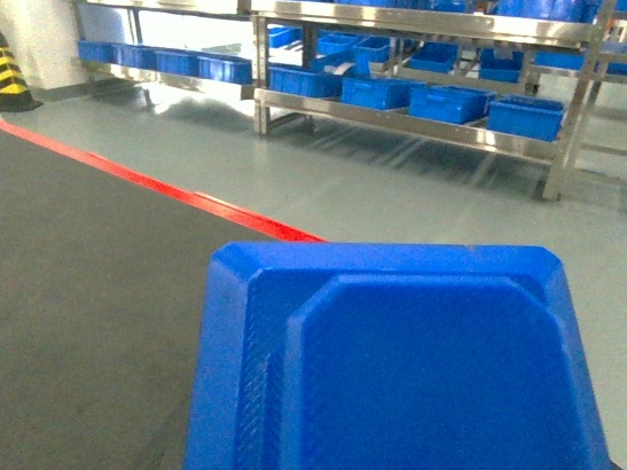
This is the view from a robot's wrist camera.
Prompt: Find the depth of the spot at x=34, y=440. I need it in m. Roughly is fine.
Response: 0.31 m

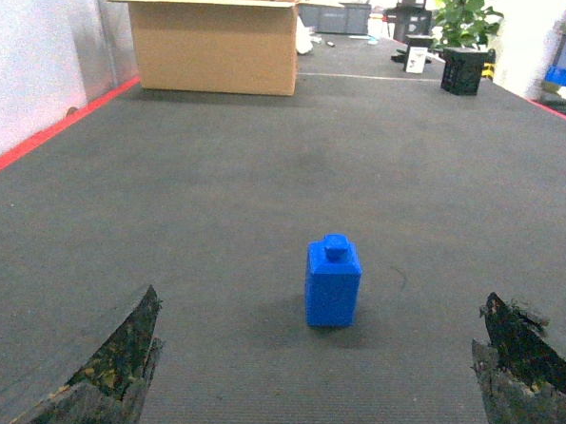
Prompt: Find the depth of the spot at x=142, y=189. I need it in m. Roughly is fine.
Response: 0.62 m

